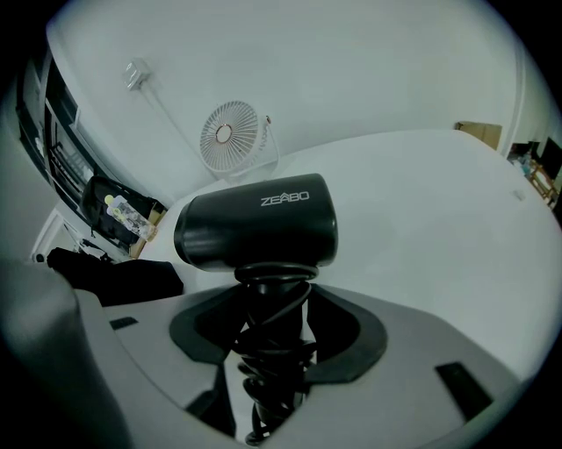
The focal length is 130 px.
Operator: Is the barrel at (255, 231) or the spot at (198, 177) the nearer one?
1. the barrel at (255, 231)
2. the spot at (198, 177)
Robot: 1
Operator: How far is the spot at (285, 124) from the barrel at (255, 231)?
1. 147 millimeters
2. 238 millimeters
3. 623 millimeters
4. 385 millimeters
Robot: 4
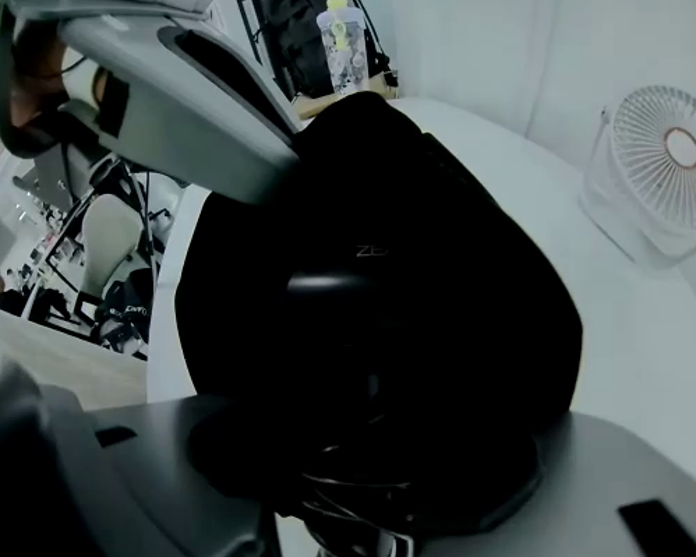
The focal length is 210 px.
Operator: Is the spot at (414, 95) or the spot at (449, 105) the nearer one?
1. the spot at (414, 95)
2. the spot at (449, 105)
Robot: 2
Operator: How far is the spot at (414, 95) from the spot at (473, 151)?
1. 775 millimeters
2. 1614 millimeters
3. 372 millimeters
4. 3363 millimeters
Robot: 3
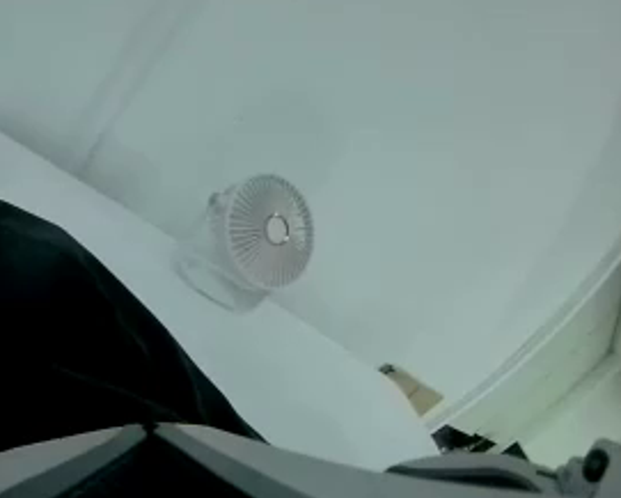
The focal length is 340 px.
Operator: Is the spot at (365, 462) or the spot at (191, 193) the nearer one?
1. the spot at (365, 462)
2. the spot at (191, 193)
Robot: 1
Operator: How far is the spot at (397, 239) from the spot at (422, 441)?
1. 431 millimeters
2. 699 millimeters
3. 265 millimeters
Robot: 1
